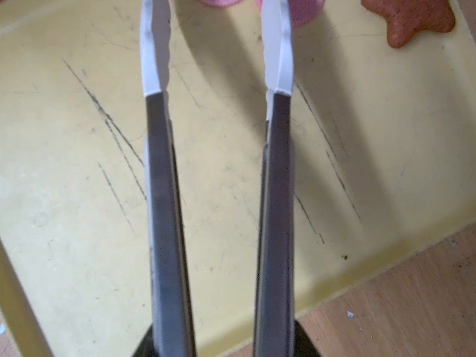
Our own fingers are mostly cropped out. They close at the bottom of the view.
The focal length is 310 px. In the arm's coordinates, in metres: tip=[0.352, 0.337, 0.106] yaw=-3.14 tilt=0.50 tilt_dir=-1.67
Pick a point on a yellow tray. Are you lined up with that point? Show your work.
Yellow tray: pixel (25, 92)
Going straight down, the gripper lands at: (209, 255)
Gap right in the image: about -0.109 m
Gap up in the image: about 0.088 m
Image right, in the arm's axes = (cos(yaw), sin(yaw)) = (cos(-3.14), sin(-3.14)) = (-1.000, -0.002)
Image up, in the arm's axes = (-sin(yaw), cos(yaw)) = (0.002, -1.000)
Move = gap right * image right + gap up * image up = -0.109 * (-1.000, -0.002) + 0.088 * (0.002, -1.000) = (0.109, -0.088) m
Goal = tip + move = (0.352, 0.337) + (0.109, -0.088) = (0.461, 0.249) m
Distance to move = sqrt(0.109^2 + (-0.088)^2) = 0.140 m
Lined up (within 0.02 m)? 0.140 >= 0.02, so no
